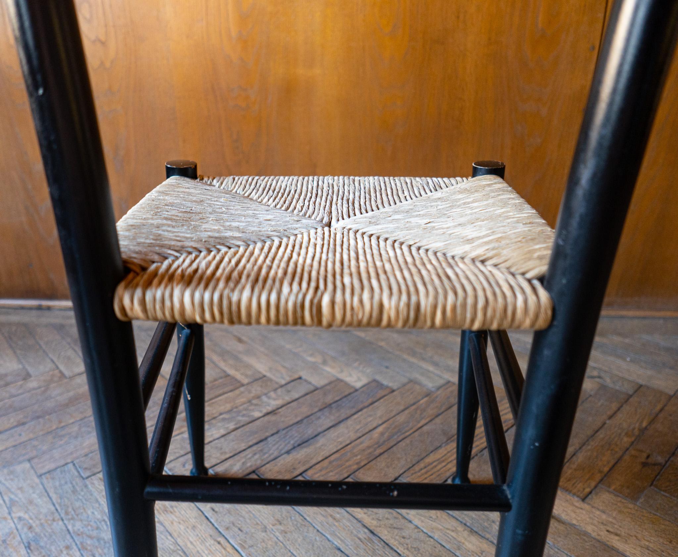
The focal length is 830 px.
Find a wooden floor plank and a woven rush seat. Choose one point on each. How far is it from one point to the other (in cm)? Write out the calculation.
Wooden floor plank: at (265, 425), depth ~ 131.4 cm
Woven rush seat: at (335, 253), depth ~ 79.2 cm
Offset across the image ~ 28.0 cm
Depth offset = 131.4 - 79.2 = 52.2 cm
Total distance = sqrt(offset across the image**2 + depth offset**2) = sqrt(28.0**2 + 52.2**2) = 59.2 cm
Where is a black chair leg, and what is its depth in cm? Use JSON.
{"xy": [466, 410], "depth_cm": 112.6}
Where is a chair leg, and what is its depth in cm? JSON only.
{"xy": [196, 400], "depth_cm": 114.0}
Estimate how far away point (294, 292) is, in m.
0.720
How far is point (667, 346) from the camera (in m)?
1.563
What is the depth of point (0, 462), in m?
1.219
